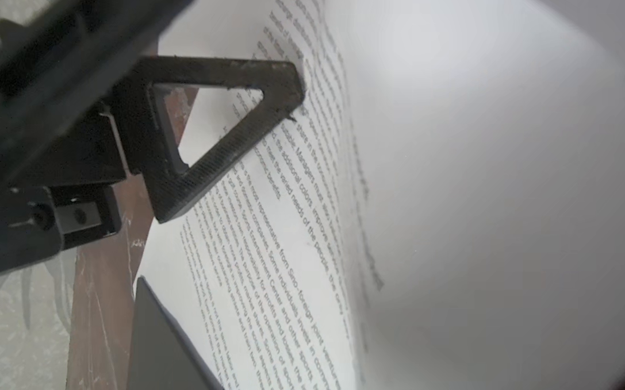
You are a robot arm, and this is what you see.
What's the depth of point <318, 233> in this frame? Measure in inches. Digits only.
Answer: 5.4
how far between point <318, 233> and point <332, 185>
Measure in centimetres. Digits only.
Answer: 1.7
